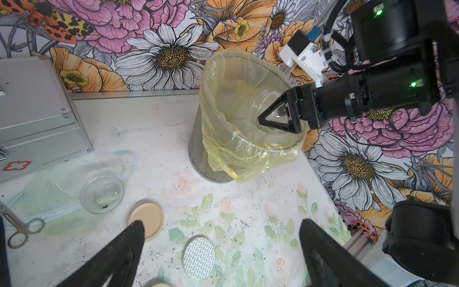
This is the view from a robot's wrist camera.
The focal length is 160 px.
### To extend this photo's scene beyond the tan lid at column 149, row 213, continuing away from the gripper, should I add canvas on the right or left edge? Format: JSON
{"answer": "left"}

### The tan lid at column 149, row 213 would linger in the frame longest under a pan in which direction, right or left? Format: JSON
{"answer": "left"}

